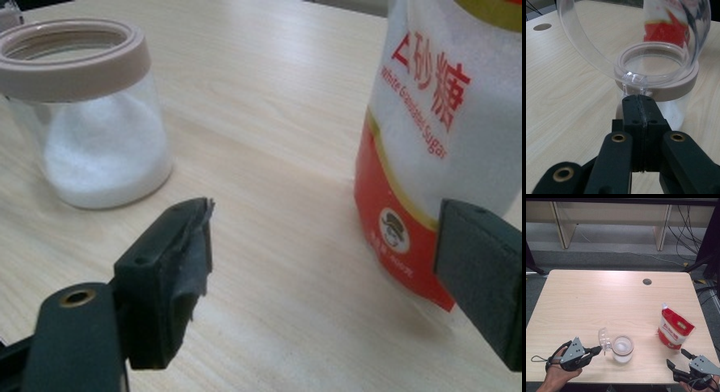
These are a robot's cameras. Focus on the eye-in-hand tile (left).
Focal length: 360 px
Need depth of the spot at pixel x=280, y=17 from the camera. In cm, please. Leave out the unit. 51.8
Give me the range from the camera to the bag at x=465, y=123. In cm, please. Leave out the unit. 11.0
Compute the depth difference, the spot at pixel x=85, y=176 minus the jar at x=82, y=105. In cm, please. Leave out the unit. 3.1
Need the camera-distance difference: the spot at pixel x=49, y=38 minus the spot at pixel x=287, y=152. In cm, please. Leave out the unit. -6.0
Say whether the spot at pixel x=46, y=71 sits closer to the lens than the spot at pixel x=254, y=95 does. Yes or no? Yes.
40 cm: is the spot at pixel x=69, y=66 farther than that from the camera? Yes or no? No.
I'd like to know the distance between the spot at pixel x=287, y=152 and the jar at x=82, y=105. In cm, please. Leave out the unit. 14.2
